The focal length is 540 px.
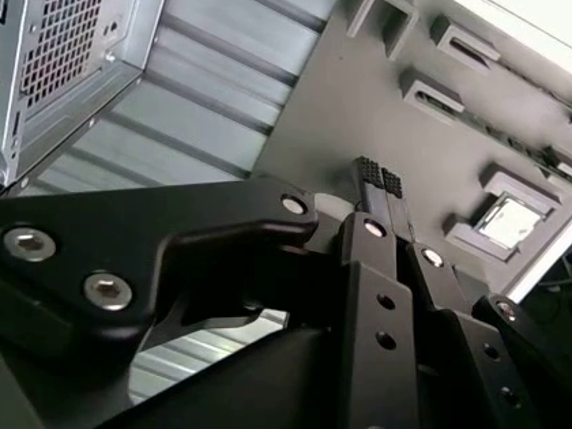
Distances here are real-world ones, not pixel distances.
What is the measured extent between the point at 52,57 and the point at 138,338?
8.68 inches

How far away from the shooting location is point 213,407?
6.8cm

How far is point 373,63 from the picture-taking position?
1.116ft

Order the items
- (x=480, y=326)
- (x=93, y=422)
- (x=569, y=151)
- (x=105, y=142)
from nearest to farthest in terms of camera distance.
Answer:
(x=93, y=422) → (x=480, y=326) → (x=569, y=151) → (x=105, y=142)

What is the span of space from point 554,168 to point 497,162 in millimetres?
38

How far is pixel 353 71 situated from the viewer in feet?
1.13

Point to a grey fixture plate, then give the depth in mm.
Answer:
(316, 139), 372 mm

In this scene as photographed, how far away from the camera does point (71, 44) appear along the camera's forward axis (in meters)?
0.27

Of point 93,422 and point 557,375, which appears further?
point 557,375

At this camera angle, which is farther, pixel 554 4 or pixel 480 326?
pixel 554 4

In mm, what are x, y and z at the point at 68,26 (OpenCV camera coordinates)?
(-98, -86, 258)

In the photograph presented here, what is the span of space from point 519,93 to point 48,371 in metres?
0.34

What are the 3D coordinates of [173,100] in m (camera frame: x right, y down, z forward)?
(-0.075, -0.077, 0.377)

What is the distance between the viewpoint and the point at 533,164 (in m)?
0.36

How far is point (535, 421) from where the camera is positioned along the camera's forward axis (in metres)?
0.08

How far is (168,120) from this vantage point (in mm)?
385

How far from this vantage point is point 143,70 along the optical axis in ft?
1.19

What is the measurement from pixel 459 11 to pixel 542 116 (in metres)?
0.09
